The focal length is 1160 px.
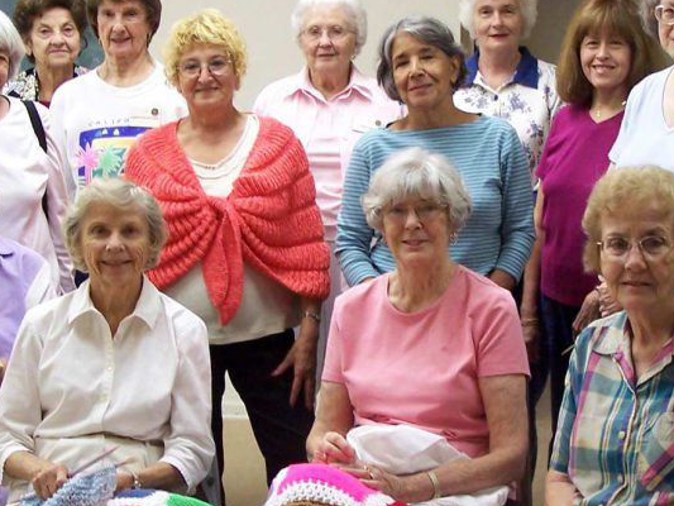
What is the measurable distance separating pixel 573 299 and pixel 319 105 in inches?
35.9

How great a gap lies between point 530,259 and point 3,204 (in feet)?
4.24

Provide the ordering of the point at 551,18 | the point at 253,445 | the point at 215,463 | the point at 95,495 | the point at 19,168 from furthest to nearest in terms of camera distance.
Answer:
the point at 551,18, the point at 253,445, the point at 19,168, the point at 215,463, the point at 95,495

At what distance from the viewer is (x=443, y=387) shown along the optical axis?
84.9 inches

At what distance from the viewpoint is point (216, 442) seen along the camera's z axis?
2.91 m

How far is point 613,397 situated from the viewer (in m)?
1.82

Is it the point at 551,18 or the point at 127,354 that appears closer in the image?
the point at 127,354

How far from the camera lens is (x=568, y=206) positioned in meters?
2.57

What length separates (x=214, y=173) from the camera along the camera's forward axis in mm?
2655

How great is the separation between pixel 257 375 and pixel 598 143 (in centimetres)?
95

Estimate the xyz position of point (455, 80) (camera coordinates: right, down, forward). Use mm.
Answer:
(265, -385, 2577)

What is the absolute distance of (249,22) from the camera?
14.5 ft

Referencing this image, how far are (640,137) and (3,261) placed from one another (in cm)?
138

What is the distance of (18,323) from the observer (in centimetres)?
256

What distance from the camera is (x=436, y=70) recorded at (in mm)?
2487

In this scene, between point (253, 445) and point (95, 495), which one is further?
point (253, 445)

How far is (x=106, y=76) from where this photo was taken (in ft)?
10.3

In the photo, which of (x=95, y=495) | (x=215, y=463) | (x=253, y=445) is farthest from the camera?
(x=253, y=445)

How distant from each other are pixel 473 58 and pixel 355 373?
1.14 meters

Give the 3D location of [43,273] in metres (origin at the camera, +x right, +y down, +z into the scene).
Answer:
(-0.65, 0.05, 2.63)

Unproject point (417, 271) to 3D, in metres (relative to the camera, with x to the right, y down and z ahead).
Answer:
(0.15, 0.03, 2.21)

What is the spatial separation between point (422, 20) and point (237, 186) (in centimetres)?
55

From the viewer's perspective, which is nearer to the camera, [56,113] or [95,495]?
[95,495]
